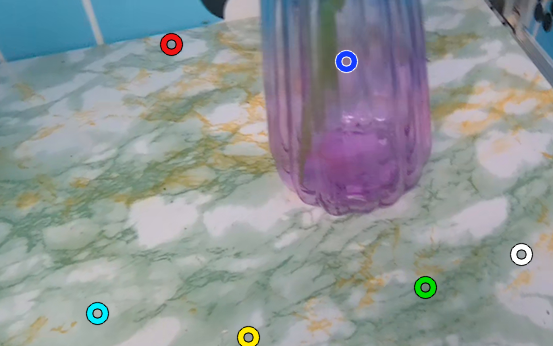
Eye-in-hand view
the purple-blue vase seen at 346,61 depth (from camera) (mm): 235
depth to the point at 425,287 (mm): 243
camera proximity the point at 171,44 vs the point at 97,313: point at 97,313
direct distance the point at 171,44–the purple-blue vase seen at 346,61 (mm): 261
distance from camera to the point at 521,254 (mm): 245
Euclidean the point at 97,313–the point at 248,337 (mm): 92
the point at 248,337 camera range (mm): 243
